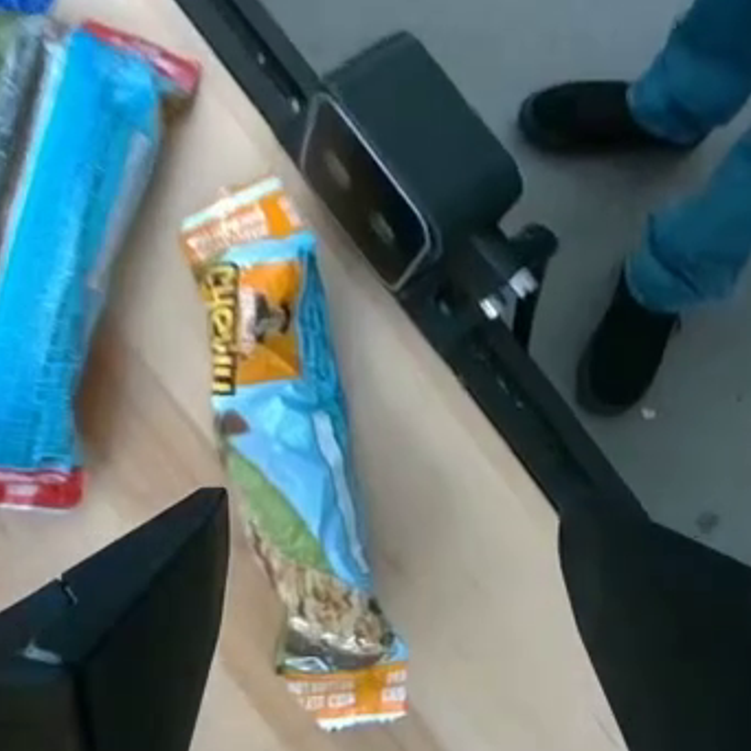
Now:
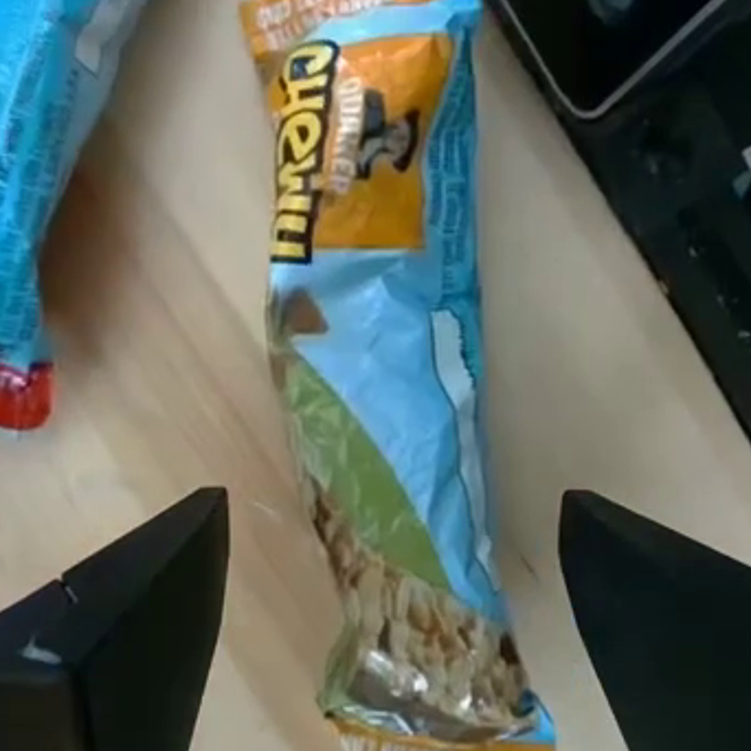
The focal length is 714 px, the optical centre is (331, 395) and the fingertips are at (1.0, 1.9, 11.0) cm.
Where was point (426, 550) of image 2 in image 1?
[319, 552]
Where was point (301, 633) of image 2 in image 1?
[259, 630]
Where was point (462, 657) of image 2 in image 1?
[346, 613]
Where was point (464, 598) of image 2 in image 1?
[343, 578]
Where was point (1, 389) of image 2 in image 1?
[52, 485]
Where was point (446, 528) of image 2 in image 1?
[330, 538]
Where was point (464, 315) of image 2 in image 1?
[333, 411]
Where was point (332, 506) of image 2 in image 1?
[262, 533]
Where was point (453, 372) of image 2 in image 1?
[329, 447]
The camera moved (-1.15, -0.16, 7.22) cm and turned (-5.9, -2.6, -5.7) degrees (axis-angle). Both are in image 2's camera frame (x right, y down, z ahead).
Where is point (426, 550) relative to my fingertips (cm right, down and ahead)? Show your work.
Same point in image 1: (319, 552)
Lens distortion: small
With the camera's turn undone = (319, 552) rotated by (5.9, 2.6, 5.7) degrees = (340, 476)
Disparity in x = 340 - 426 = -86 px
Pixels from centre = 340 - 331 = 9 px
Depth = (focal length * move right - pixels from centre * move ahead) / disparity = (714 * (-1.15) - 9 * 7.22) / (-86) = (-821.1 - 64.98) / (-86) = -886.08 / (-86) = 10.3 cm
Right of the camera = (x - centre x) * depth / focal length = (426 - 331) * 10.3 / 714 = 1.4 cm
Down from the camera = (y - centre y) * depth / focal length = (550 - 395) * 10.3 / 714 = 2.2 cm
Offset = (right, down, depth) - fingertips = (1.4, 2.2, 10.3) - (1.0, 1.9, 11.0) = (0.4, 0.3, -0.7) cm
Between the fingers? yes
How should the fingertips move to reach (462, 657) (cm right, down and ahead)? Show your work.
Same point in image 1: (346, 613)
Lens distortion: small
With the camera's turn undone = (346, 613) rotated by (5.9, 2.6, 5.7) degrees = (360, 537)
Disparity in y = 537 - 657 = -120 px
Pixels from centre = 537 - 395 = 142 px
Depth = (focal length * move down - pixels from centre * move ahead) / disparity = (714 * (-0.16) - 142 * 7.22) / (-120) = (-114.24 - 1025.24) / (-120) = -1139.48 / (-120) = 9.5 cm
Right of the camera = (x - centre x) * depth / focal length = (462 - 331) * 9.5 / 714 = 1.7 cm
Down from the camera = (y - centre y) * depth / focal length = (657 - 395) * 9.5 / 714 = 3.5 cm
Offset = (right, down, depth) - fingertips = (1.7, 3.5, 9.5) - (1.0, 1.9, 11.0) = (0.7, 1.6, -1.5) cm
Between the fingers? maybe
